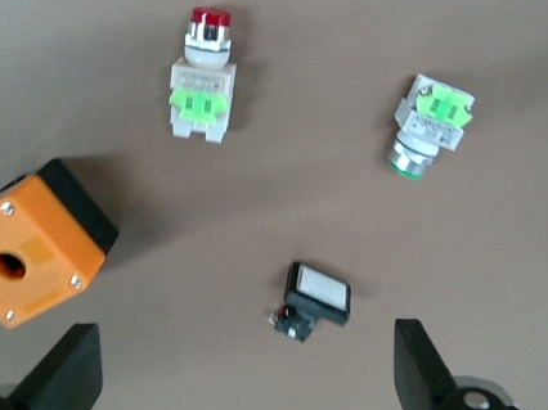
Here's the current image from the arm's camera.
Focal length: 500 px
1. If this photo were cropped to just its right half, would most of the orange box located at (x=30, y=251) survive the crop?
no
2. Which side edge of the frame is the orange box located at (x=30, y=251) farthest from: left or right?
right
